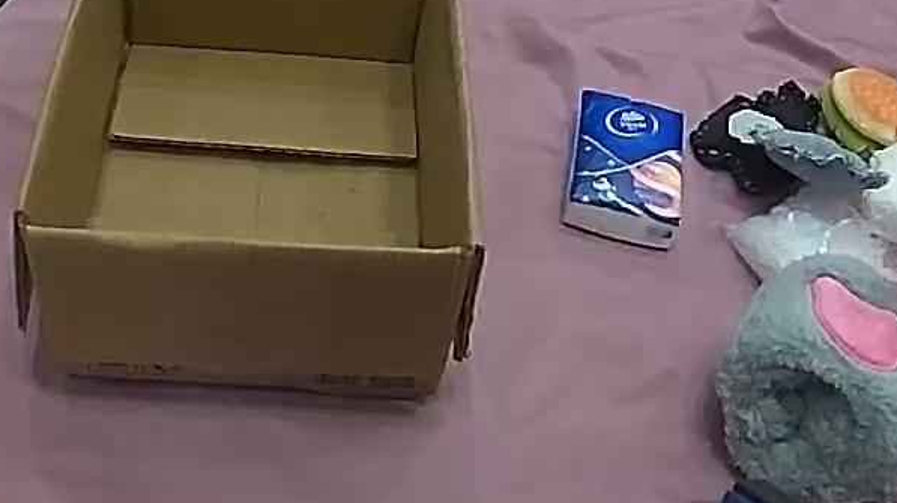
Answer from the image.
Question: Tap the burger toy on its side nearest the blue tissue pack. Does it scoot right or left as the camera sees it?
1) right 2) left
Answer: 1

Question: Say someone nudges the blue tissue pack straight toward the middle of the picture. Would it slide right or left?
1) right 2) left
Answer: 2

